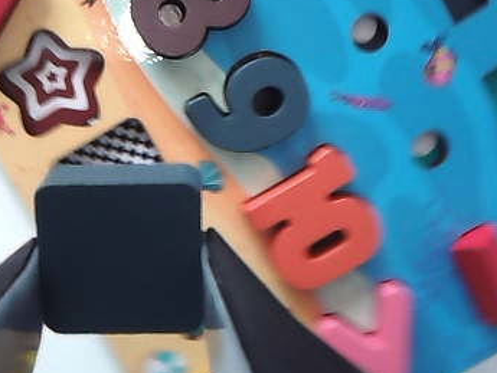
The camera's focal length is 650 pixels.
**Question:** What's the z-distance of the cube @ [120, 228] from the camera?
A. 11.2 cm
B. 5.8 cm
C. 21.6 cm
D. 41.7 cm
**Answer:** A

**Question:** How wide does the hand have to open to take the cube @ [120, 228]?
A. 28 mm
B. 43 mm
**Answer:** A

